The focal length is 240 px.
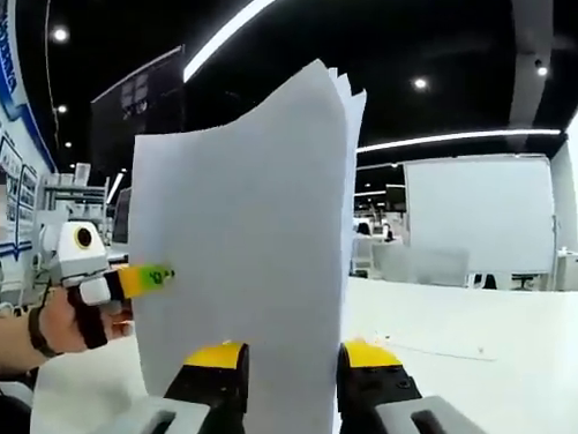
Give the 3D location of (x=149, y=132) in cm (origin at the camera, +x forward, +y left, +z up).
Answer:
(71.1, 48.3, 30.4)

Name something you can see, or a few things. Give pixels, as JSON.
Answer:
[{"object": "sheets", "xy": [246, 301]}]

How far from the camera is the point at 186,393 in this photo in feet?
0.196

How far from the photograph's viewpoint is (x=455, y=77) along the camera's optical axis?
2.132 meters

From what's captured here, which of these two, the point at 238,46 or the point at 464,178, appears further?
the point at 238,46

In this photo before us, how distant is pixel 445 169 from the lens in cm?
107.3

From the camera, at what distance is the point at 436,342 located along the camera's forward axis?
14.39 inches

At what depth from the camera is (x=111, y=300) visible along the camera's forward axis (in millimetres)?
172

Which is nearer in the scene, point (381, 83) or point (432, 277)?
point (432, 277)

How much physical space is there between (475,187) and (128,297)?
54.25 inches

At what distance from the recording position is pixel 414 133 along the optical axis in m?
3.694

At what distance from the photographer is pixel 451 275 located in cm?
88.1

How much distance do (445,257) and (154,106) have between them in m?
1.321

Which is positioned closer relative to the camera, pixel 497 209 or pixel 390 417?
pixel 390 417

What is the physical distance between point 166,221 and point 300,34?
2.628m

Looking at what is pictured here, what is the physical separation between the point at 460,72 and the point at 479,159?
2099mm

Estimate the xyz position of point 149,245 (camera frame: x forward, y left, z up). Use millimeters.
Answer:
(197, 128, -24)

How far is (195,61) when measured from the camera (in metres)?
1.840
